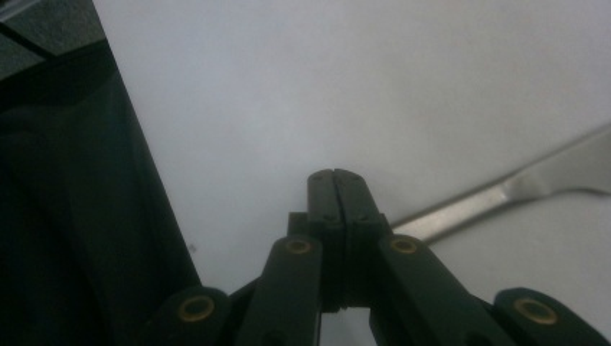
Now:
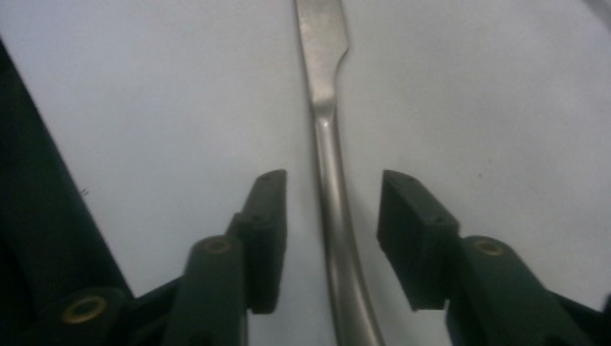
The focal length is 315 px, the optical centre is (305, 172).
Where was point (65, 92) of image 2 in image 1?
[179, 129]
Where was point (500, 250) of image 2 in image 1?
on the gripper
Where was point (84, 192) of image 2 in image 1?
[192, 247]
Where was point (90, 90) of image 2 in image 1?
[206, 128]
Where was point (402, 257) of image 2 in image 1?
on the gripper
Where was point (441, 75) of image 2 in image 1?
out of view
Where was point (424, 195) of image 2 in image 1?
on the gripper
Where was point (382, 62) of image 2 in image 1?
[564, 122]
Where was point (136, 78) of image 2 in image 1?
[259, 119]
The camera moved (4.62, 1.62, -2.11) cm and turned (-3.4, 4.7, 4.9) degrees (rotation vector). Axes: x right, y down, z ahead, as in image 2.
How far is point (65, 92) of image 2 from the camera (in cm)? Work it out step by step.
Match in image 1: (179, 129)
Lens distortion: small
With the camera's turn undone = (179, 129) rotated by (3.4, -4.7, -4.9) degrees = (142, 120)
Disparity in x = 142 - 65 = 77 px
Pixels from centre = 142 - 305 = -163 px
Depth = (focal length × move right - pixels from centre × move ahead) / disparity = (315 × 4.62 - (-163) × (-2.11)) / 77 = (1455.3 - 343.93) / 77 = 1111.37 / 77 = 14.4 cm
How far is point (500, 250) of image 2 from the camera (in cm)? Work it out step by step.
Match in image 1: it moves with the camera, so can't triangulate
Depth ≈ 6.7 cm
